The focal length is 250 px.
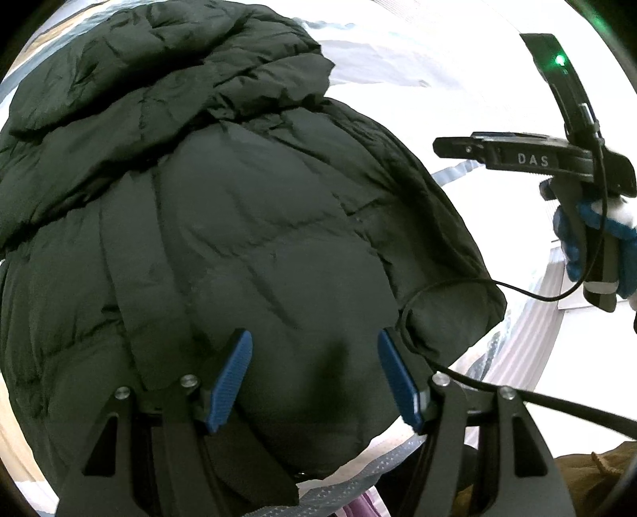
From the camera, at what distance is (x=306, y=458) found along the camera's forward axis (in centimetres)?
14.0

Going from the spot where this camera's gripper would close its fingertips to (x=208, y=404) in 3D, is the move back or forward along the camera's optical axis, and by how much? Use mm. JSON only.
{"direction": "back", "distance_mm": 66}

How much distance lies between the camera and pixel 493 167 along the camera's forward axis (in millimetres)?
116

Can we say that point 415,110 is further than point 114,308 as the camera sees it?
Yes

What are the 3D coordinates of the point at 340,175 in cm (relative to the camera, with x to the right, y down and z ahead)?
(2.5, -8.8, 22.3)

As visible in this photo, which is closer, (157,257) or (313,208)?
(157,257)

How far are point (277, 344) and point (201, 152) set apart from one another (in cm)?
16.3

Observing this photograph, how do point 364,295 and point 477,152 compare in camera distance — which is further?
point 364,295

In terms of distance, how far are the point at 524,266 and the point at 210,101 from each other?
0.60 m

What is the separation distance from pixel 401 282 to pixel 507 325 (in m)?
0.30

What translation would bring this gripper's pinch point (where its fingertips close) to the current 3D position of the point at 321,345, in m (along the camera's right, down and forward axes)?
(0.005, 0.018, 0.031)

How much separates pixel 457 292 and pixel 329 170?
0.570ft

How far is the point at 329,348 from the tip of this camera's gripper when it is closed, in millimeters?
40

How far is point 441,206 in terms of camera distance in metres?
0.23

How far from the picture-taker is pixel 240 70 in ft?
0.60

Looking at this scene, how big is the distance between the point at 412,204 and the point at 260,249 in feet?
0.54

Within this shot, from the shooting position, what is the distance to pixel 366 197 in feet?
0.75

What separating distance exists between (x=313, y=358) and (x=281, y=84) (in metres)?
0.25

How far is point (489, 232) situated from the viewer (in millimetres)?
345

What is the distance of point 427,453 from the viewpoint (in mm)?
45

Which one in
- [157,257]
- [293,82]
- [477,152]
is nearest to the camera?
[477,152]

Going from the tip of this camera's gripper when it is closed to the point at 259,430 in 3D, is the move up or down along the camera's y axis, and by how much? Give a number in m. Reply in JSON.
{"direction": "down", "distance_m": 0.073}

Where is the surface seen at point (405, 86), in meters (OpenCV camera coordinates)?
(0.178, -0.357, 0.361)

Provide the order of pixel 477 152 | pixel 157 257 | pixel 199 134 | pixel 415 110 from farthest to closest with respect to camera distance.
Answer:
1. pixel 415 110
2. pixel 199 134
3. pixel 157 257
4. pixel 477 152

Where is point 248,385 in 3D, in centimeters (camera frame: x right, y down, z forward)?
(-4.2, 7.4, 13.8)

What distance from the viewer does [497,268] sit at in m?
0.34

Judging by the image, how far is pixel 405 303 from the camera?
0.705 ft
